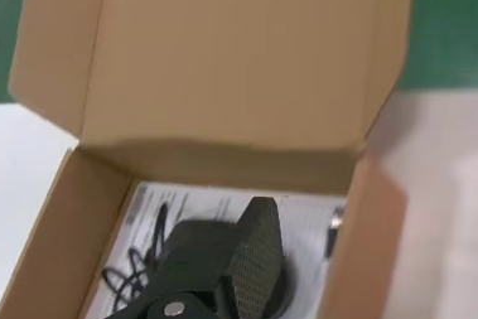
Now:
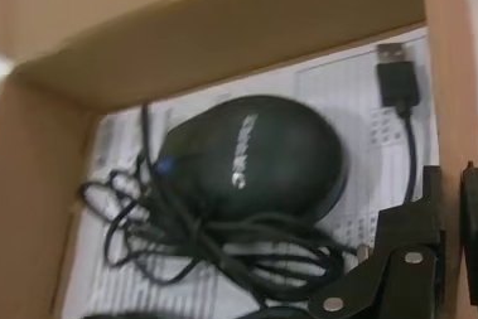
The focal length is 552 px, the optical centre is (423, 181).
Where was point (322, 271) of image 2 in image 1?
out of view
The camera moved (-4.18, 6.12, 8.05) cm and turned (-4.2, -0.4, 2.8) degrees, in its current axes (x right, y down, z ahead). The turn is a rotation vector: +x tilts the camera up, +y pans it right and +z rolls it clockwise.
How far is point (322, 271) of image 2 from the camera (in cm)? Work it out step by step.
Same point in image 1: out of view, so can't triangulate
Depth by eye ≈ 20.2 cm
